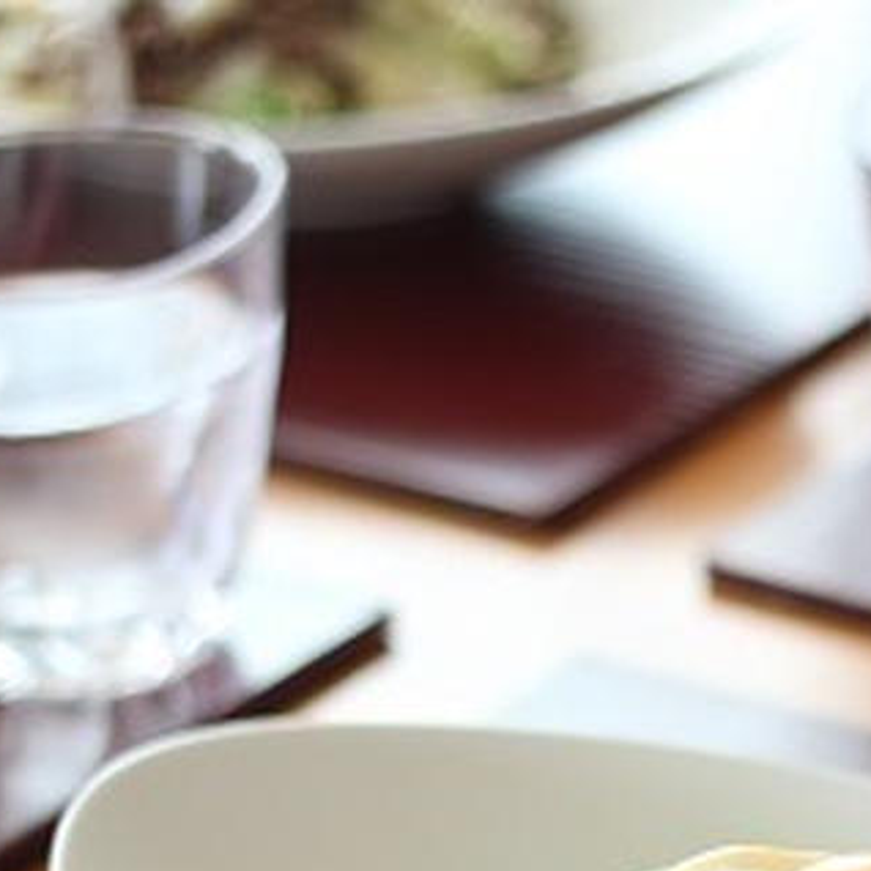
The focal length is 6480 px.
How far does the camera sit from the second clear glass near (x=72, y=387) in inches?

45.9 inches

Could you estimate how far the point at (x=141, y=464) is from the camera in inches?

44.7 inches

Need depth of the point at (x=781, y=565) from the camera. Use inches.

46.7 inches

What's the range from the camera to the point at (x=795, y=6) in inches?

54.3 inches

